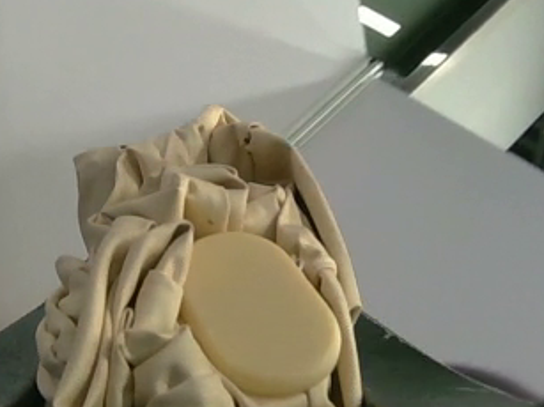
* **pixel of the cream oval cap:** column 259, row 314
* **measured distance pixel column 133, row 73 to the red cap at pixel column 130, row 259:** no red cap in this image
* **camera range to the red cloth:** can't see any red cloth
